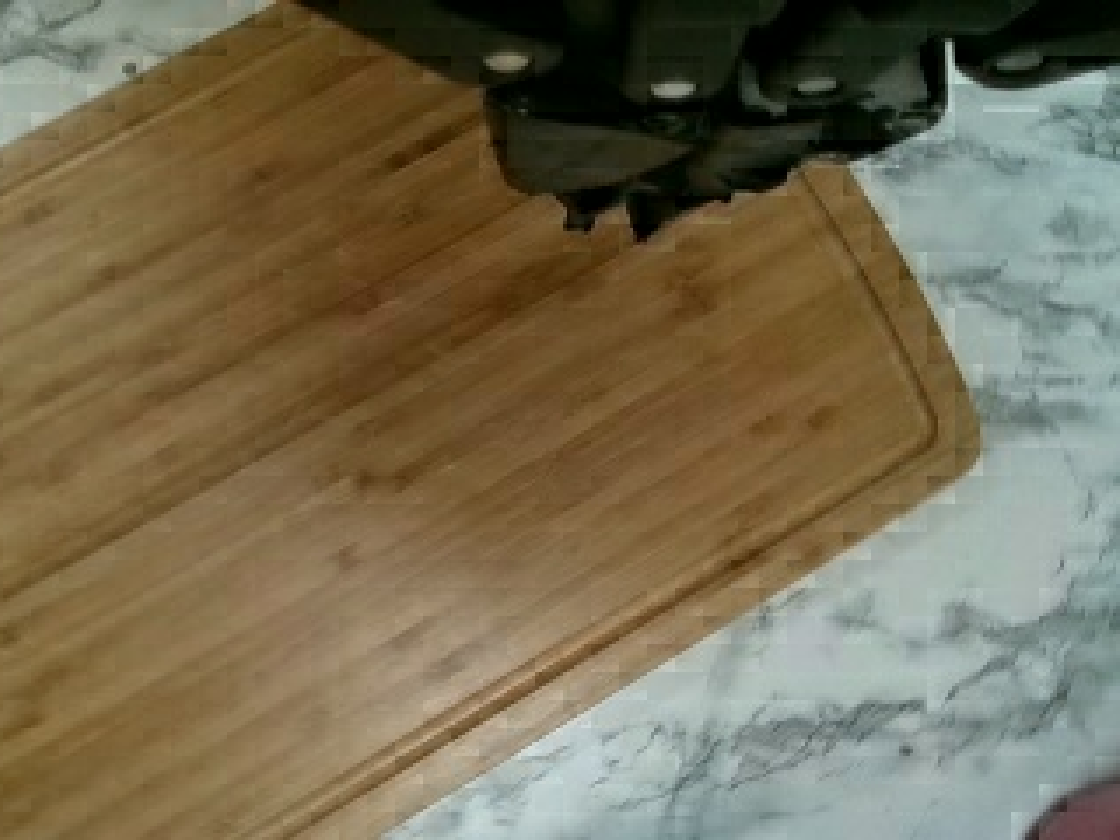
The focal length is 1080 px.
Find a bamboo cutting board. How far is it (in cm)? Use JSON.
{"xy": [267, 463], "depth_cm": 39.6}
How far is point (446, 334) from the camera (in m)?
0.406
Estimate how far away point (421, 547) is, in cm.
39.0
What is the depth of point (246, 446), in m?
0.398
